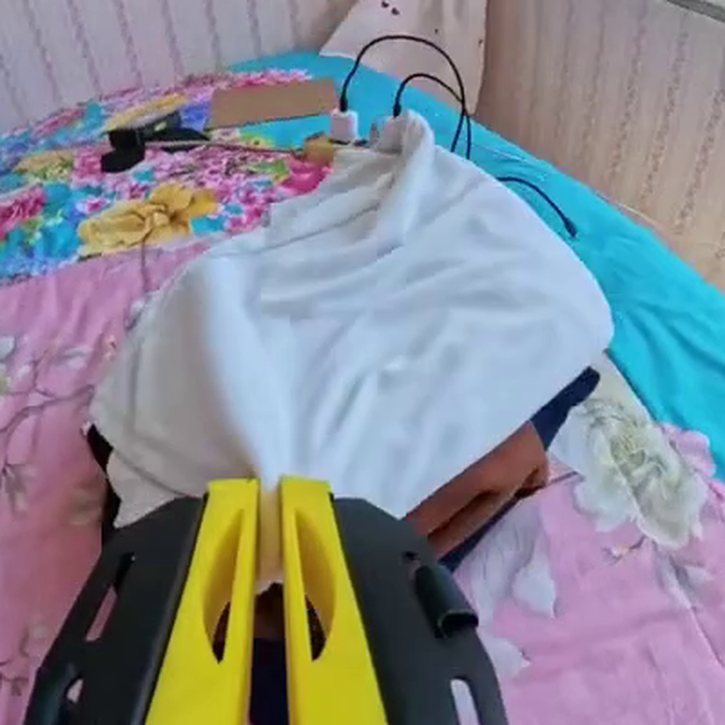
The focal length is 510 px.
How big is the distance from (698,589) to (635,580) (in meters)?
0.06

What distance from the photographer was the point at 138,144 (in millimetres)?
1073

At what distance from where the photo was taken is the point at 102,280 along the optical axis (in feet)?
2.28

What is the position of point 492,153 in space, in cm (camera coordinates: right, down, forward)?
(25.7, -40.6, 96.9)

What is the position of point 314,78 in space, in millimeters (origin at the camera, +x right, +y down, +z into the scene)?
(-107, -851, 1443)

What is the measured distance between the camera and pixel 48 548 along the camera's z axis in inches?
14.84

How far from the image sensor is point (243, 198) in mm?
881

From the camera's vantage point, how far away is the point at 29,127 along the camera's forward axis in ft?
4.88

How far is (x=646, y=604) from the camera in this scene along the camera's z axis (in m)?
0.36

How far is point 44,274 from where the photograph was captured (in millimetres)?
731

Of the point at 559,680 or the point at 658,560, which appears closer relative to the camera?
the point at 559,680

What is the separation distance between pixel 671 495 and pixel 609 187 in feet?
4.80

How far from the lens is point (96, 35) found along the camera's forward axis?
149.9 centimetres

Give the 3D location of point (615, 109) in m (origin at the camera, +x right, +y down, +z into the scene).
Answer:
(0.803, -0.806, 1.461)

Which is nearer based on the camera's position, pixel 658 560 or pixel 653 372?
pixel 658 560

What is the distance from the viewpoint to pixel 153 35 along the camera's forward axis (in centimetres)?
158.1

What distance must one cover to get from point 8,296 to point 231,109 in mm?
821

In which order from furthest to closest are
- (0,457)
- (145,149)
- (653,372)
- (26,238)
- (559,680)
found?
1. (145,149)
2. (26,238)
3. (653,372)
4. (0,457)
5. (559,680)

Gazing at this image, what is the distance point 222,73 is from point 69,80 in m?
0.57

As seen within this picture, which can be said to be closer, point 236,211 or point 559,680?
point 559,680

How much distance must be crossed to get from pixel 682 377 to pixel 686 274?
222 mm

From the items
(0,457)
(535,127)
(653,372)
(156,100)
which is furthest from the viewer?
(535,127)

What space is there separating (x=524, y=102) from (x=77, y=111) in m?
1.56
